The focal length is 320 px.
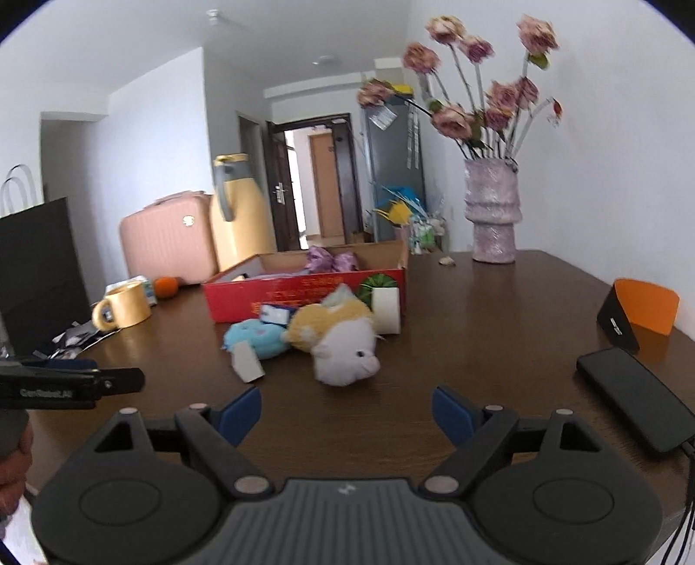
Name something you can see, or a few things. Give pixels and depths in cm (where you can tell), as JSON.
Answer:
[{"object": "black phone", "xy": [634, 400]}, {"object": "table", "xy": [500, 313], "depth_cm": 42.6}, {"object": "yellow toy", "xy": [330, 320], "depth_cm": 34.6}, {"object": "white toy", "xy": [345, 354], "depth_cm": 29.5}, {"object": "blue toy", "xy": [254, 337], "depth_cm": 36.6}, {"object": "box", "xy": [304, 289], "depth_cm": 46.0}]

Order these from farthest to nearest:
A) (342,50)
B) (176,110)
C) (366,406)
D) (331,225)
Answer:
1. (331,225)
2. (342,50)
3. (176,110)
4. (366,406)

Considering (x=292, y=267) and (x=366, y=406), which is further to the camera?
(x=292, y=267)

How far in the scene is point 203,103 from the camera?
2327 mm

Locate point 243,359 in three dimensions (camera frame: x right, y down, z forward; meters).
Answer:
(-0.114, 0.049, 0.336)

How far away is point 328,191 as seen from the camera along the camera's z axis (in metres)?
4.874

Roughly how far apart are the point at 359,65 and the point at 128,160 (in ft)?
9.998

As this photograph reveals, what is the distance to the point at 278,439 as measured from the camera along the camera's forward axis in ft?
0.820

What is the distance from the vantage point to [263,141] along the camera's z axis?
12.765ft

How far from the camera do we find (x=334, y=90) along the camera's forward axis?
3.927 metres

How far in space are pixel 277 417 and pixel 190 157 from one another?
3101 millimetres

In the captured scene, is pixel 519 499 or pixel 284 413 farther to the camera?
pixel 284 413

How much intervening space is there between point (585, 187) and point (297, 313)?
2.122 ft

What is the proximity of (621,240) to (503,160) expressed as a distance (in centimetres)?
29.3

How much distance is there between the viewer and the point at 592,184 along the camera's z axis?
0.488 metres

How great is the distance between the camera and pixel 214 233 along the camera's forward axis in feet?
2.254

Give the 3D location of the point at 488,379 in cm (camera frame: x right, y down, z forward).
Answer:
(13.6, 6.4, 29.1)

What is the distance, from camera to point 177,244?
72.4 cm
